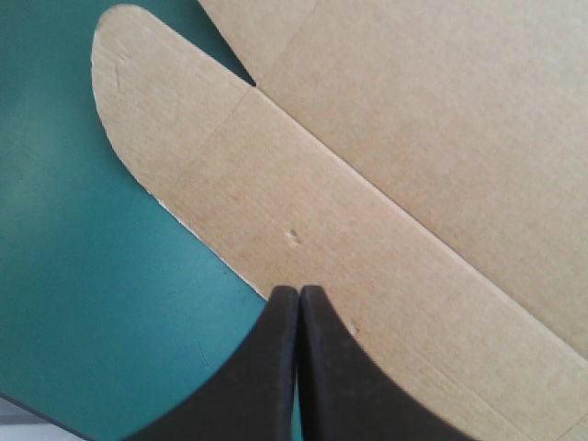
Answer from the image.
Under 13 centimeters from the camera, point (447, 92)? No
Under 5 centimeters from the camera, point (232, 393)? No
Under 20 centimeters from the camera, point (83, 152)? No
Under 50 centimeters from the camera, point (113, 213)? Yes
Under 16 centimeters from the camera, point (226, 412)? Yes
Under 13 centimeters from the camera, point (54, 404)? No
